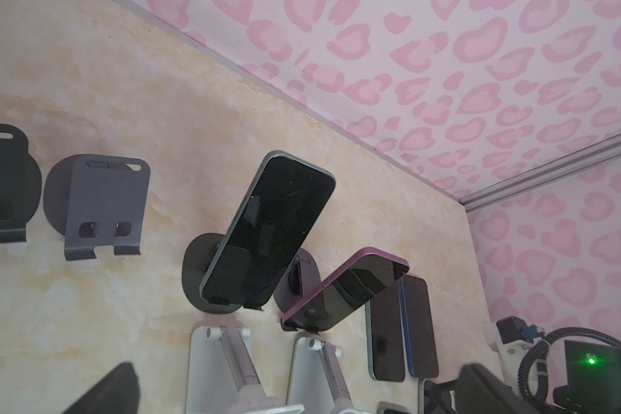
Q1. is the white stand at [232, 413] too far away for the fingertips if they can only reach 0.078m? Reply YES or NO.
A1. YES

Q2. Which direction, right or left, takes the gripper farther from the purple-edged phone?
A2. left

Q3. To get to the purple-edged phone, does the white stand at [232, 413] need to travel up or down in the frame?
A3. up

